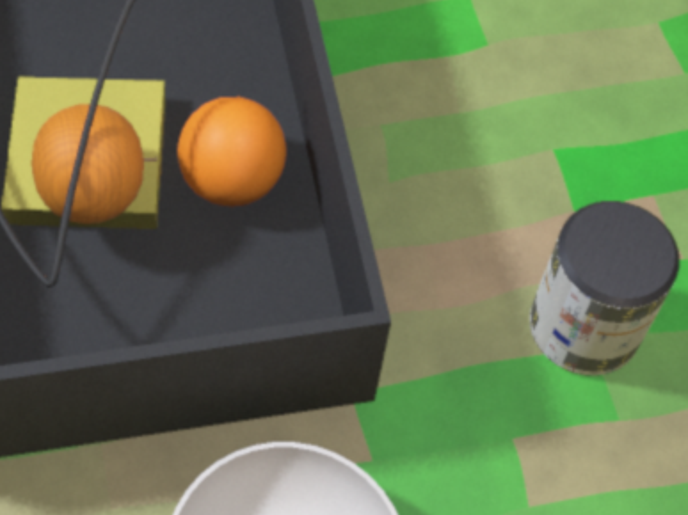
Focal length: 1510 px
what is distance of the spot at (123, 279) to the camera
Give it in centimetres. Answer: ~102.8 cm
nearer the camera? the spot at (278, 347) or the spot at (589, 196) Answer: The spot at (278, 347)
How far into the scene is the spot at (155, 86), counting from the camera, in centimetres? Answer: ~107.5 cm
